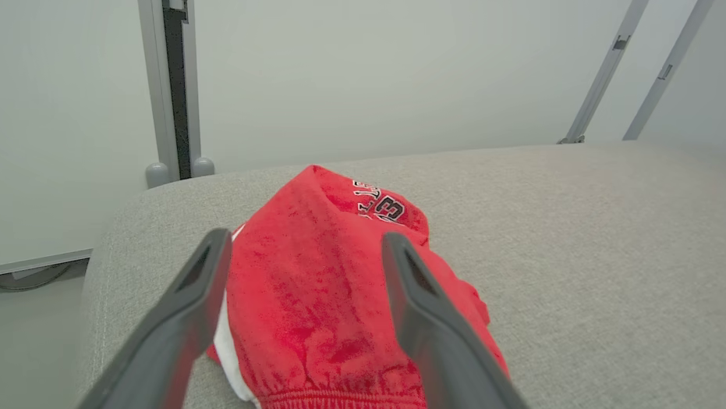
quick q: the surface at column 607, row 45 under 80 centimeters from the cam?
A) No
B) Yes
A)
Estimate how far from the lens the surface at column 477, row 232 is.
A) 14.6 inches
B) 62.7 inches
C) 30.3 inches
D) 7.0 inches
A)
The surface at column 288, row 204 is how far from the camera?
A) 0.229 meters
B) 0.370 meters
A)
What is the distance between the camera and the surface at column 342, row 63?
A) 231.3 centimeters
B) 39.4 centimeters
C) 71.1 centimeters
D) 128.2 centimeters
C)
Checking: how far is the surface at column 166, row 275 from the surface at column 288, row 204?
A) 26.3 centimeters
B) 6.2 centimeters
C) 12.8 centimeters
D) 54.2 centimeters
C)
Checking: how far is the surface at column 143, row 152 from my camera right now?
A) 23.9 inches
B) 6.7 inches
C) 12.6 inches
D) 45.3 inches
A)
